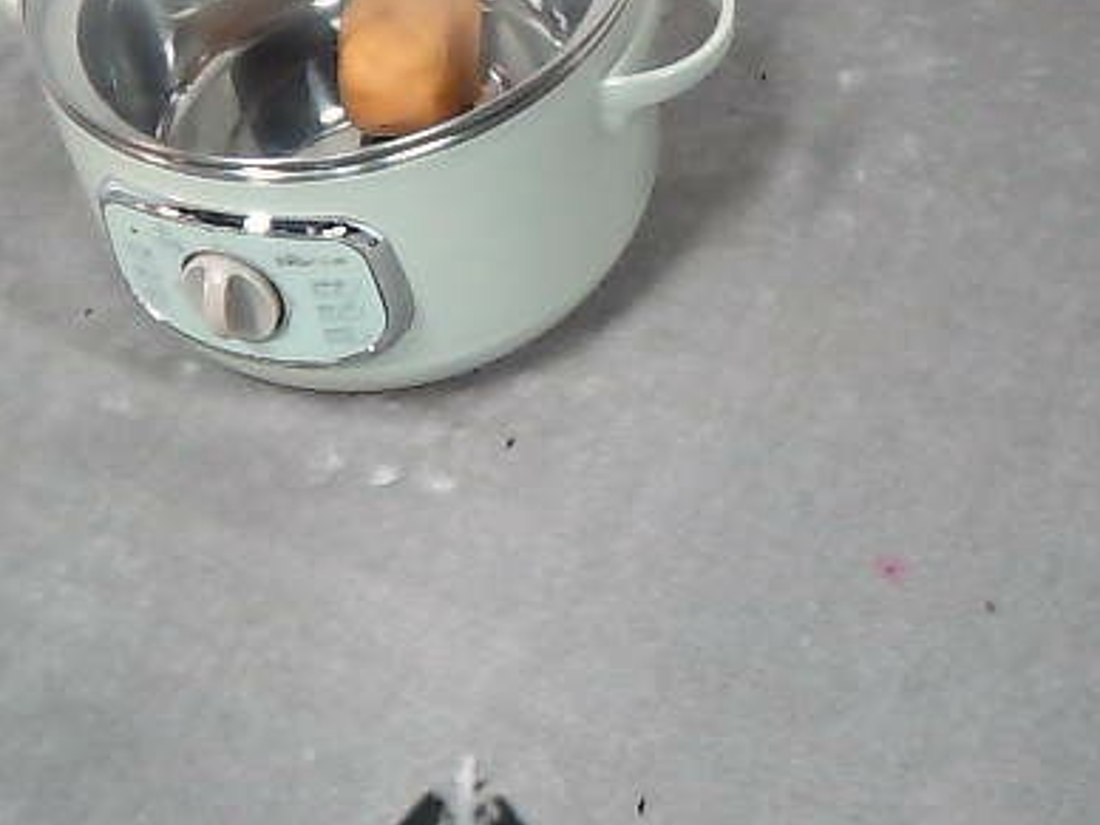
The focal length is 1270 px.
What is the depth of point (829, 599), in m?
0.476
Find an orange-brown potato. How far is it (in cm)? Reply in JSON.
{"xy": [409, 43], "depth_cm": 50.9}
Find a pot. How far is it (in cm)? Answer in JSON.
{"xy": [369, 197], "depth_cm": 43.5}
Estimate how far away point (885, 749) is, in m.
0.445
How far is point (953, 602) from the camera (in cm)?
46.9
